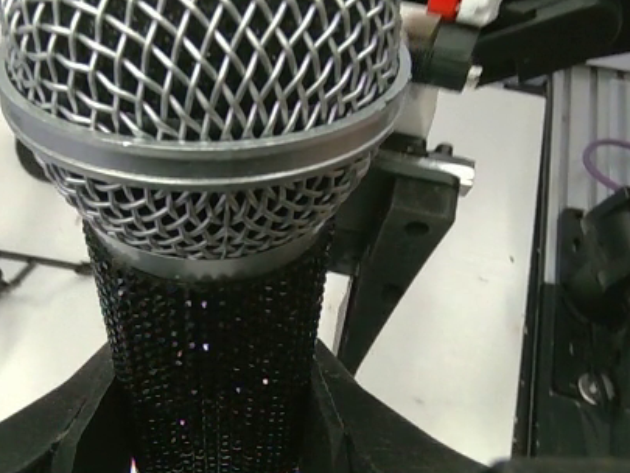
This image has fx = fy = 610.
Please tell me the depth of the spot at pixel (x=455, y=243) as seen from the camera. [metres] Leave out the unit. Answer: 0.637
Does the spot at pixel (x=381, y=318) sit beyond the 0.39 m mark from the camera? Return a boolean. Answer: False
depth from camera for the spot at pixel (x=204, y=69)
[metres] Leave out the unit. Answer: 0.061
